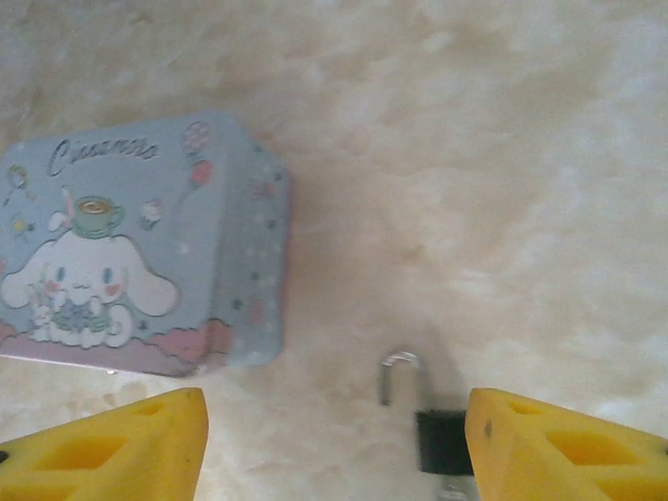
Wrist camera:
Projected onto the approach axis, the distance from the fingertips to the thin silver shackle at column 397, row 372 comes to 0.103 metres.
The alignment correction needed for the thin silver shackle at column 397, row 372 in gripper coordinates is 0.034 metres to the right and 0.081 metres down.
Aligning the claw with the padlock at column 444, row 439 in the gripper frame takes 0.052 metres to the right and 0.092 metres down.
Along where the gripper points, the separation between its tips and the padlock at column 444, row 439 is 0.068 metres.
